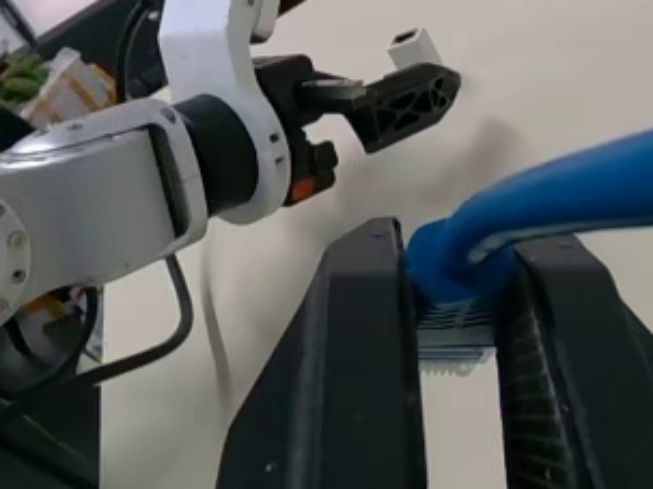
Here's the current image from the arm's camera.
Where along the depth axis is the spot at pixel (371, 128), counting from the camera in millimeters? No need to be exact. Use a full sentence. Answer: Looking through the camera, the spot at pixel (371, 128) is about 378 mm away.
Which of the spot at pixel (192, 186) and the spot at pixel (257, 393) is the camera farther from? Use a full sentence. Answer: As for the spot at pixel (192, 186) and the spot at pixel (257, 393), the farther away is the spot at pixel (192, 186).
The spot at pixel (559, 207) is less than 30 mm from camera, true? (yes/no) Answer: no
